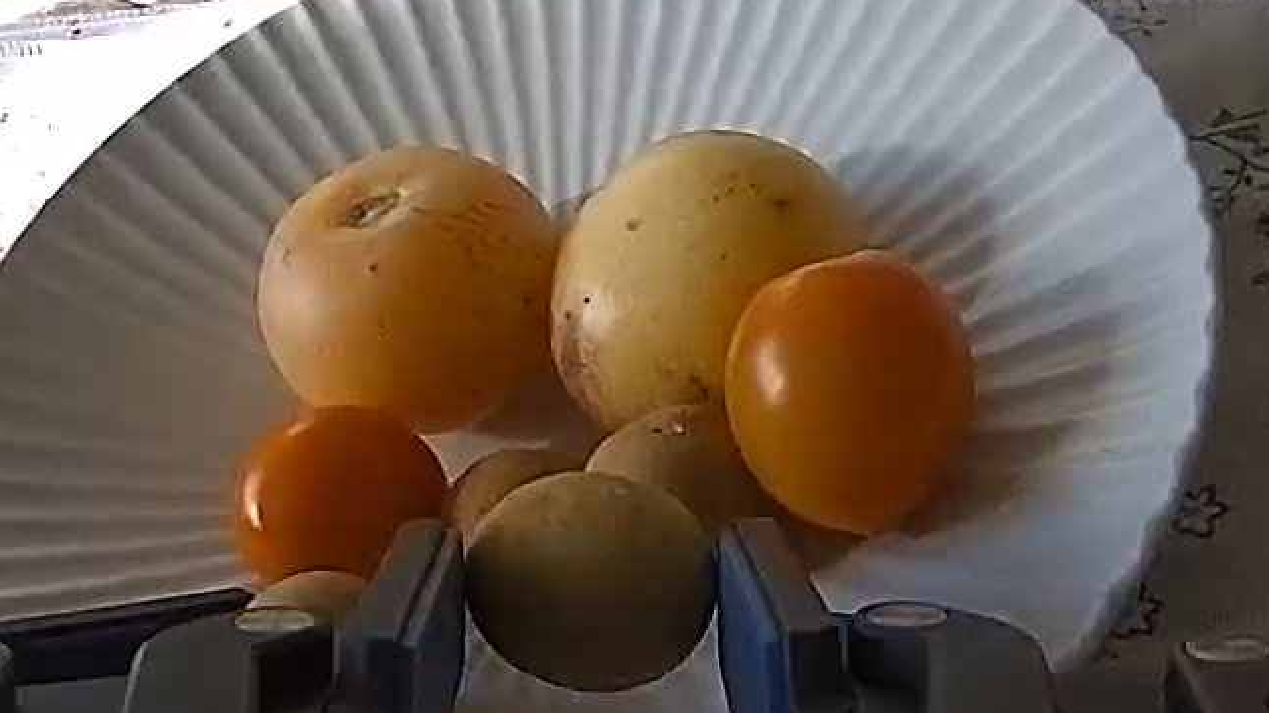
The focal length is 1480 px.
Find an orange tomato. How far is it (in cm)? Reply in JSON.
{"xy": [846, 401], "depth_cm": 17.8}
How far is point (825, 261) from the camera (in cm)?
18.7
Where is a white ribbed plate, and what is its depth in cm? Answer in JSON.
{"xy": [999, 143], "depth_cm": 22.1}
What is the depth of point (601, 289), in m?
0.212
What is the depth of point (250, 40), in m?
0.291
